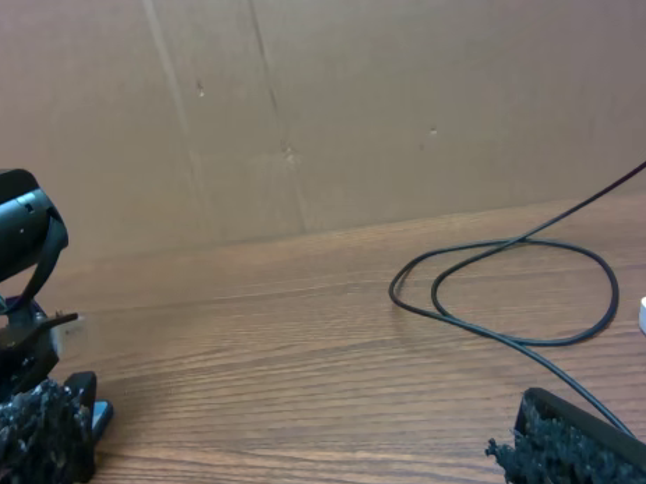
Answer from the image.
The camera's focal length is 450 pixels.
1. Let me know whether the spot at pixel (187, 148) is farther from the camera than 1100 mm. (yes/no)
no
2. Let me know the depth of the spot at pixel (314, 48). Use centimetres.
55.3 cm
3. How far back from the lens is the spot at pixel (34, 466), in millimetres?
78 mm
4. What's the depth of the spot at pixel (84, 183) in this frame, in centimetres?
69.0 cm
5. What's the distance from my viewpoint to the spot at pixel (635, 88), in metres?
0.512 m
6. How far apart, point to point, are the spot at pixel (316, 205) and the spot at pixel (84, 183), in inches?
14.6 in
